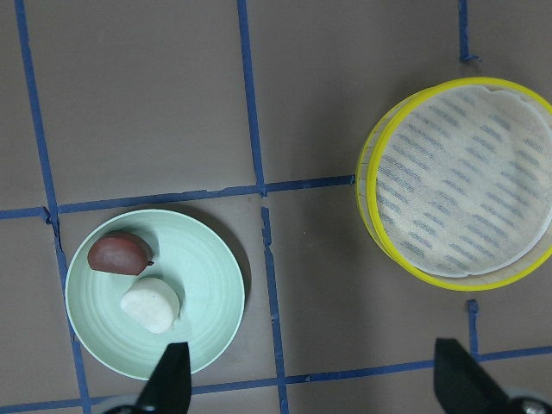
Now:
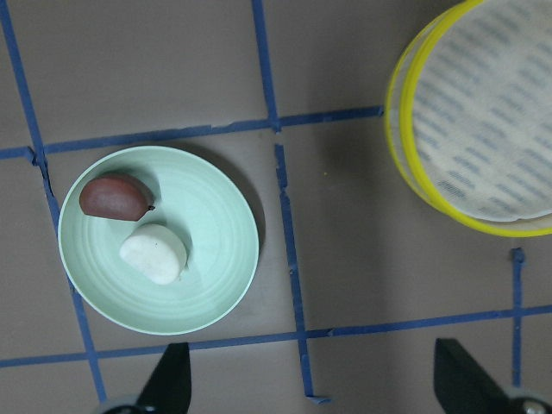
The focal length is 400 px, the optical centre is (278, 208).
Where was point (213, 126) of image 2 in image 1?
[208, 191]
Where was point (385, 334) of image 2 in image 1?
[361, 379]
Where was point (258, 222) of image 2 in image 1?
[244, 276]
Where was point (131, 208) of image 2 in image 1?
[133, 263]
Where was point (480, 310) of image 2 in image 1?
hidden
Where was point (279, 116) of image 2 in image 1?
[265, 182]
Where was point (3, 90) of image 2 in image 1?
[24, 158]
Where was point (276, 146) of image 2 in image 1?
[262, 208]
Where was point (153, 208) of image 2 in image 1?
[151, 263]
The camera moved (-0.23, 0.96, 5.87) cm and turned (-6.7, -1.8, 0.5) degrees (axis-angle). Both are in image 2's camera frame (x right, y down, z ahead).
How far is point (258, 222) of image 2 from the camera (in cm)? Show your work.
In image 1: (244, 276)
Lens distortion: small
Without the rotation = (244, 276) rotated by (6.7, 1.8, -0.5) degrees = (257, 229)
Shift in y = 229 − 222 = 7 px, too small to triangulate
Depth ≈ 42.5 cm
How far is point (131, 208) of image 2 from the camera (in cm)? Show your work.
In image 1: (133, 263)
Lens distortion: small
Without the rotation = (133, 263) rotated by (6.7, 1.8, -0.5) degrees = (149, 217)
Shift in x = 149 − 131 = 18 px
Pixels from centre = 149 − 278 = -129 px
Depth = (focal length × move right − pixels from centre × move ahead) ÷ shift = (400 × (-0.23) − (-129) × 5.87) ÷ 18 = (-92 − (-757.23)) ÷ 18 = 665.23 ÷ 18 = 37.0 cm
